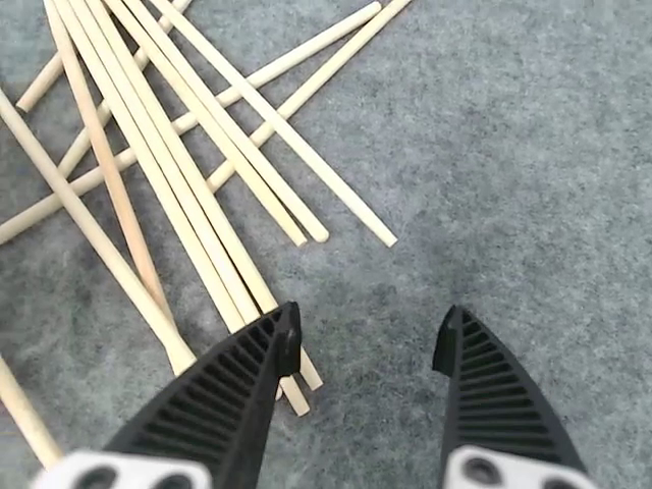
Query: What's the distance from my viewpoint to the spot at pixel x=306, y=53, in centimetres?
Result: 19.5 centimetres
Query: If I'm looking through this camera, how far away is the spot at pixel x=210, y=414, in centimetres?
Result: 8.9 centimetres
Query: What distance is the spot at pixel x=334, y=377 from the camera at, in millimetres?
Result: 156 millimetres
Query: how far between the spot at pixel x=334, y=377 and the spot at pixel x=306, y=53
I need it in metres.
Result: 0.132 metres
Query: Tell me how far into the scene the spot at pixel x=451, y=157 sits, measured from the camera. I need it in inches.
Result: 7.3 inches
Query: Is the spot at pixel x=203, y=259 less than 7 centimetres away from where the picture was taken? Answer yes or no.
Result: no
